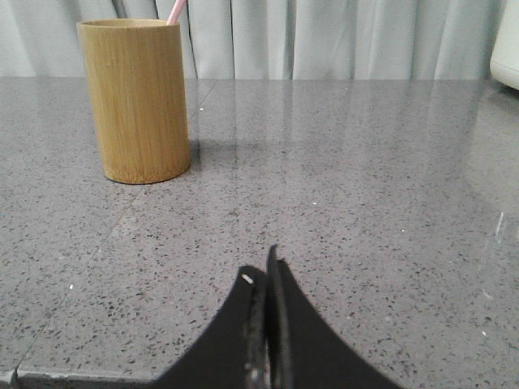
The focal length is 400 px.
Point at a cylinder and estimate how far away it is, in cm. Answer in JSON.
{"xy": [139, 99], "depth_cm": 32.1}
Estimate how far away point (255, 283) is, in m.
0.100
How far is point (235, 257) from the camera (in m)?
0.259
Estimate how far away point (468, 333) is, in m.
0.202
